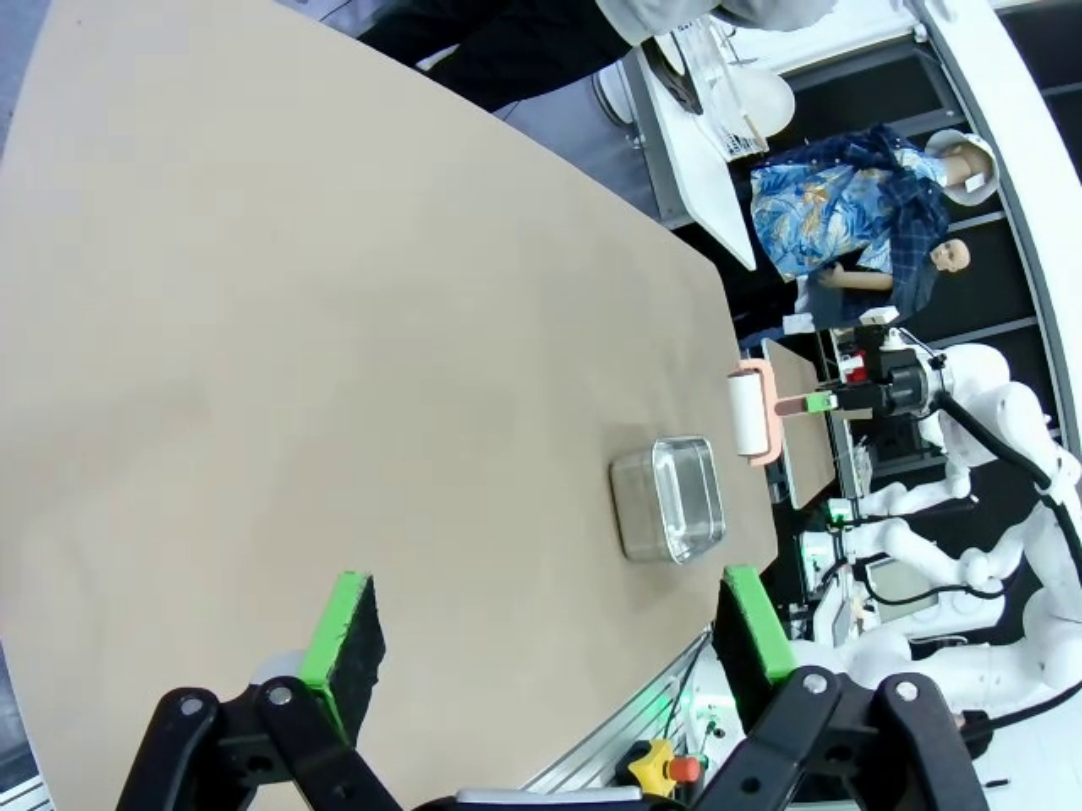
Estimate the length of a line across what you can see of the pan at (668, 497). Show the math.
Physical size ≈ 12.1 cm
Edges: (655, 441), (677, 564)
Apparent size = √((677 − 655)² + (564 − 441)²) = 125 px
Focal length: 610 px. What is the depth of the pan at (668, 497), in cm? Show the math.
Depth = focal length × physical size ÷ apparent size = 610 × 12.1 ÷ 125 = 59.0 cm
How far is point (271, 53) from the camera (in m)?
0.347
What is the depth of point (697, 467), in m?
0.691
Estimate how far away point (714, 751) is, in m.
0.960
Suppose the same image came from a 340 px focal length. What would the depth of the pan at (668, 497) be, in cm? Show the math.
Depth = focal length × physical size ÷ apparent size = 340 × 12.1 ÷ 125 = 32.9 cm
